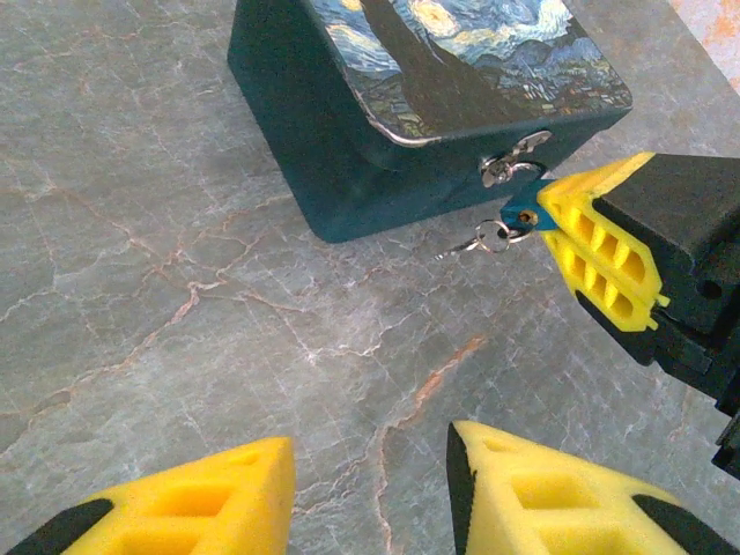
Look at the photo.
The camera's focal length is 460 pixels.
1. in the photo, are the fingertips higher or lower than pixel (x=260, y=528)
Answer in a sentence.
The fingertips are higher in the photo.
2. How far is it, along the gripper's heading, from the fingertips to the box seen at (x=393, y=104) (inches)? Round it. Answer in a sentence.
The remaining forward travel before the fingers are even with the box seen at (x=393, y=104) is 4 in.
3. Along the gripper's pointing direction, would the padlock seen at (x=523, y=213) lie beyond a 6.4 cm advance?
Yes
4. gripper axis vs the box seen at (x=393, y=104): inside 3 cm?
No
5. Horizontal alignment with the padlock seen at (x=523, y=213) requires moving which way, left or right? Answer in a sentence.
Compared with the jaws, the padlock seen at (x=523, y=213) is off to the right.
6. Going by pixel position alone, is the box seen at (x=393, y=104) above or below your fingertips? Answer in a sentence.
The box seen at (x=393, y=104) appears above the fingertips in the picture.
